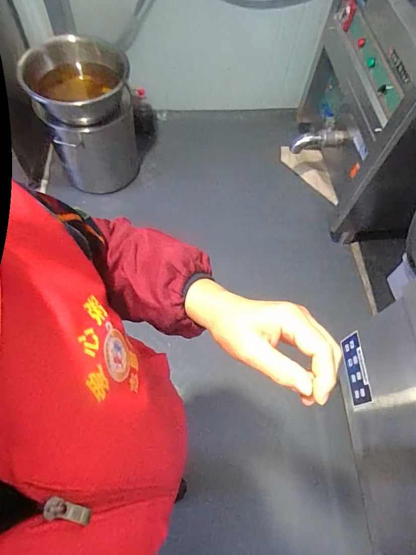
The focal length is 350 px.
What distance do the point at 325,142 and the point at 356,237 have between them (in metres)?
0.457

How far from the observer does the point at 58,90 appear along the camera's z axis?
1.480 metres

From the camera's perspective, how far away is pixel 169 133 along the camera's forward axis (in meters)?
1.991

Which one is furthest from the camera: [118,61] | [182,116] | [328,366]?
[182,116]

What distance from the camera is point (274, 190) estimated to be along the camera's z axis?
5.900 feet

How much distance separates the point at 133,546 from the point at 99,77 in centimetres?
169.1

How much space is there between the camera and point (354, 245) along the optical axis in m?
1.632

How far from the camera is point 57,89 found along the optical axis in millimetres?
1476

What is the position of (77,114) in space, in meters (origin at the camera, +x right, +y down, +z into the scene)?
(-0.515, -0.644, 1.369)

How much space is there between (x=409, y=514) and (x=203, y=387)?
0.814 m

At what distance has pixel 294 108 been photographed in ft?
6.155

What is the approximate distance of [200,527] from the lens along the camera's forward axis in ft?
3.734

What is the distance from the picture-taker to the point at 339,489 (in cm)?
113.6

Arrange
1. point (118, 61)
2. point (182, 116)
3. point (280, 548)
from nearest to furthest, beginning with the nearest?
point (280, 548)
point (118, 61)
point (182, 116)

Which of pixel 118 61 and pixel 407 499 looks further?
pixel 118 61

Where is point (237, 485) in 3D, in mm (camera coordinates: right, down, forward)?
(102, 711, 1183)

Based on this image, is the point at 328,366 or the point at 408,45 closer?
the point at 328,366

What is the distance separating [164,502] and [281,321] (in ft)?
0.599

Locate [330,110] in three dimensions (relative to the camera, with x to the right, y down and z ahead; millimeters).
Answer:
(546, -746, 1547)

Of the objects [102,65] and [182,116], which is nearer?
[102,65]

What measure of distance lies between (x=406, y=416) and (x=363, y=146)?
1039 mm

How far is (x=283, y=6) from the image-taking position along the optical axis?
1.557 meters

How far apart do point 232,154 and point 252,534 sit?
1.700 m
